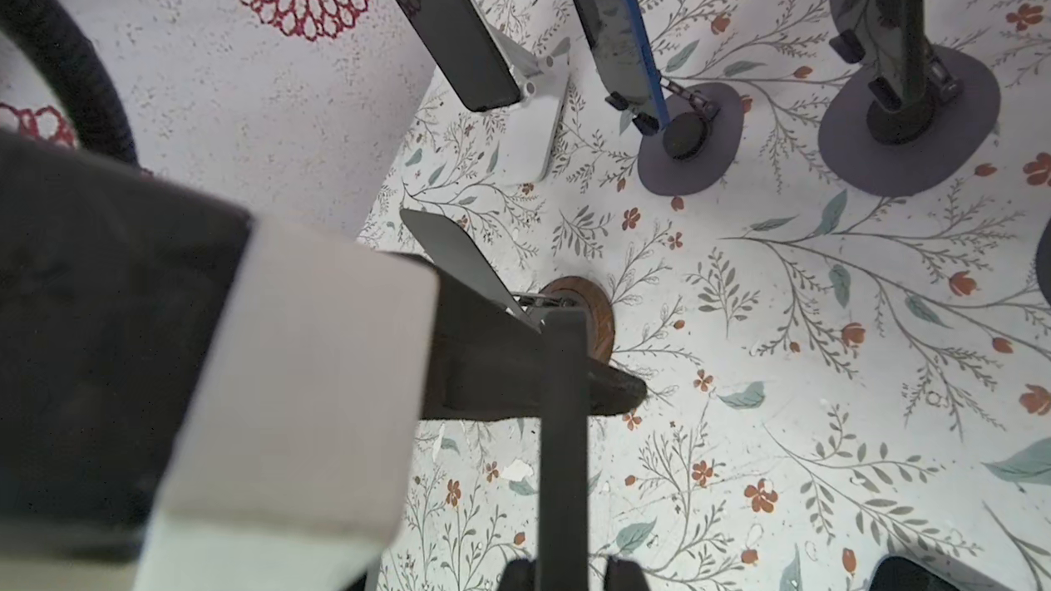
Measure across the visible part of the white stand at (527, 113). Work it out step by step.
Real size ≈ 11.4 cm
Edges: (526, 50), (530, 182)
Size in pixels = √((530 − 526)² + (182 − 50)²) = 132 px
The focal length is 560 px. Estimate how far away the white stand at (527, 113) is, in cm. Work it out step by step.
Distance = focal length × real size / size in pixels = 560 × 11.4 / 132 = 48.4 cm
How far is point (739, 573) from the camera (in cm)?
29.5
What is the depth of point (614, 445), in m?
0.37
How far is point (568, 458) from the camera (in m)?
0.08
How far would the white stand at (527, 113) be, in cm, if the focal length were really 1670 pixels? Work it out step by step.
Distance = focal length × real size / size in pixels = 1670 × 11.4 / 132 = 144.2 cm
